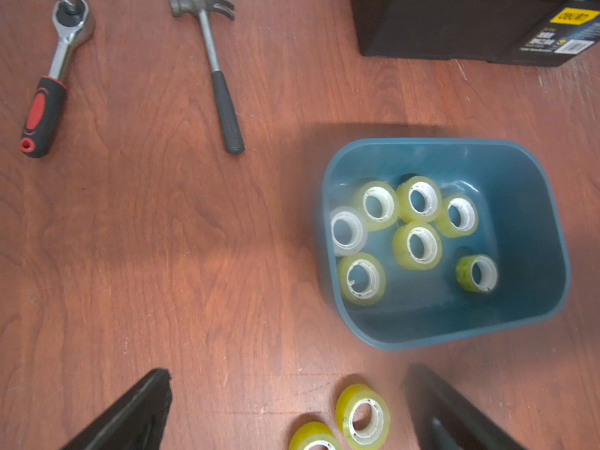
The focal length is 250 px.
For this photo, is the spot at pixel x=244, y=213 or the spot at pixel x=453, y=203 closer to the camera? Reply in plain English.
Comparing the spot at pixel x=244, y=213 and the spot at pixel x=453, y=203, the smaller distance from the camera belongs to the spot at pixel x=244, y=213.
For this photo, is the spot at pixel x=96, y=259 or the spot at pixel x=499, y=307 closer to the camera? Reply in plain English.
Comparing the spot at pixel x=96, y=259 and the spot at pixel x=499, y=307, the smaller distance from the camera belongs to the spot at pixel x=96, y=259.
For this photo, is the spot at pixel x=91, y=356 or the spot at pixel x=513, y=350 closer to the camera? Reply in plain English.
Comparing the spot at pixel x=91, y=356 and the spot at pixel x=513, y=350, the smaller distance from the camera belongs to the spot at pixel x=91, y=356.
